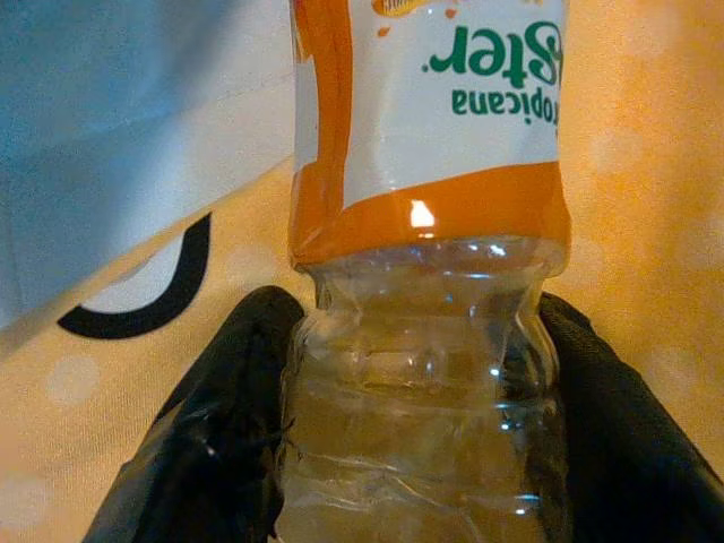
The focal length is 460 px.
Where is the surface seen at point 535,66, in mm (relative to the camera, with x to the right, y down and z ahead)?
(27, -31, 70)

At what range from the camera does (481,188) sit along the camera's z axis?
0.066 m

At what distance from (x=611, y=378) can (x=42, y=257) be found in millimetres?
119

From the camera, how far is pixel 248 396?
7.0 centimetres

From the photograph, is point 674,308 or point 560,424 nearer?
point 560,424

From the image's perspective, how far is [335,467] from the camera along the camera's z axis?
0.077 metres

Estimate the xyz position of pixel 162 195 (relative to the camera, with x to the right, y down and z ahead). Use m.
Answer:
(-0.049, -0.018, 0.114)

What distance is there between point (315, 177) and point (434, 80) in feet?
0.078

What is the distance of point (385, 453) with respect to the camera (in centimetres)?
7.6

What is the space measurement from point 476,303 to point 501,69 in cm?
3.5

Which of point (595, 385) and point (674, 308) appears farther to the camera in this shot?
point (674, 308)

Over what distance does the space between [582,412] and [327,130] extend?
59 millimetres

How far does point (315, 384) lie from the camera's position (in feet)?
0.263

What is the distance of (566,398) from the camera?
73 millimetres

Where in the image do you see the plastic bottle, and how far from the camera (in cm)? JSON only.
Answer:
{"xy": [424, 226], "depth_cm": 6.5}

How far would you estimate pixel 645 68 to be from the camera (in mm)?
115

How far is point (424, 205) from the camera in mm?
66

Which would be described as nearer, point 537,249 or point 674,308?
point 537,249
